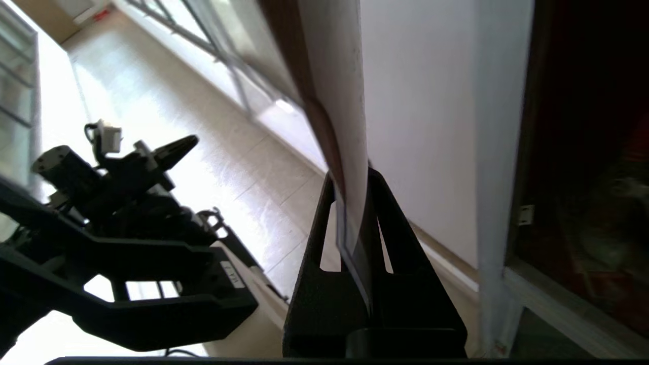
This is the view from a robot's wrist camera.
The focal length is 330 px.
The tiled floor at x=168, y=101 vs the spot at pixel x=402, y=153: is the first one nearer the camera? Yes or no?
No.
Could you check if the spot at pixel x=428, y=48 is closer to the camera than 3 ft? Yes or no?
Yes.
How far is the spot at pixel x=517, y=66 away from the tiled floor at x=168, y=101? [feet]
11.5
For this photo, is the spot at pixel x=230, y=197 or the spot at pixel x=517, y=66 closer to the camera?
spot at pixel x=517, y=66
In this picture, how far from the camera is the spot at pixel x=288, y=157? [feet]
6.9
the spot at pixel x=280, y=266 or the spot at pixel x=411, y=205 nearer to camera
spot at pixel x=411, y=205
Estimate the true distance between the spot at pixel x=280, y=266 and the spot at pixel x=402, y=153. [feet]
3.3
